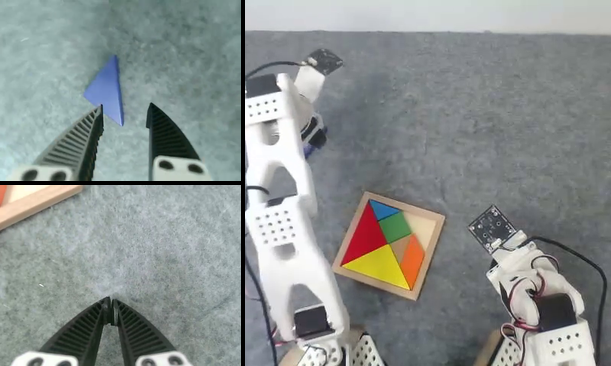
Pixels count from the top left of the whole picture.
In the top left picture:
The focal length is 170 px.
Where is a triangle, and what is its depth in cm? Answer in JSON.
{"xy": [107, 90], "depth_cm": 15.3}
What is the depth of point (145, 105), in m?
0.158
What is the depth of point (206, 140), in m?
0.159
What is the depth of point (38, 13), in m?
0.151
